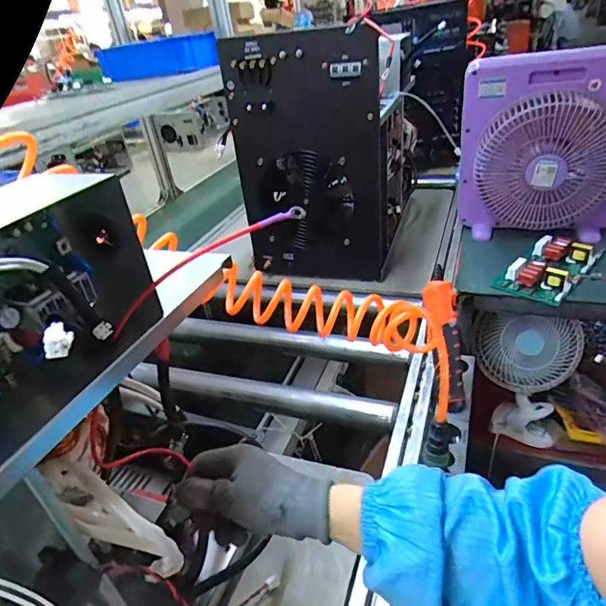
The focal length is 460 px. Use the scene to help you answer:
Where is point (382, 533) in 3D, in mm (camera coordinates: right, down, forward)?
(61, 177, 353)

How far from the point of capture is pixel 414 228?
1.134 metres

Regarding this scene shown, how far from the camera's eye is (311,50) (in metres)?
0.731

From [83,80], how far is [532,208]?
0.997 m

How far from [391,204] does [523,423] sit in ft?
1.866

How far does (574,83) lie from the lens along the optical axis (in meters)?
0.804

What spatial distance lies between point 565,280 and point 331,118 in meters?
0.495

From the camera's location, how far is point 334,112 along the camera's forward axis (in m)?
0.800

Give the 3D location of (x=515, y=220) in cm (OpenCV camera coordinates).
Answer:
(43.5, -16.9, 94.0)

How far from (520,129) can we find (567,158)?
10.9 centimetres

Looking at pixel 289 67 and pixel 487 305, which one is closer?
pixel 289 67

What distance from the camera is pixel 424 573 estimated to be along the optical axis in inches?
12.97

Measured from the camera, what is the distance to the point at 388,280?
3.061 ft

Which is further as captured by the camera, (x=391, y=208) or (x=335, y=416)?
(x=391, y=208)

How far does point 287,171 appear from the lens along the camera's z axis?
89.9 centimetres

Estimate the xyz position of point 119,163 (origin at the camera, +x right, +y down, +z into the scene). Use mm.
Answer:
(-753, -570, 1885)

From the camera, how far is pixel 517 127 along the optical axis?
0.817 m

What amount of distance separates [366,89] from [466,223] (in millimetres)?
415

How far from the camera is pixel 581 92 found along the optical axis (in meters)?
0.802

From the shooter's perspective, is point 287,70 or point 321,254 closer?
point 287,70

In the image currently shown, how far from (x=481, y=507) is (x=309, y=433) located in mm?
635

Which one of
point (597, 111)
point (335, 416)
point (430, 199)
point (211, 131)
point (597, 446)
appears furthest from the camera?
point (211, 131)

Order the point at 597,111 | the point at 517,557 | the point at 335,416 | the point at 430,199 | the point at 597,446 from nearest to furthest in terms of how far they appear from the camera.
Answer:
the point at 517,557
the point at 335,416
the point at 597,111
the point at 597,446
the point at 430,199
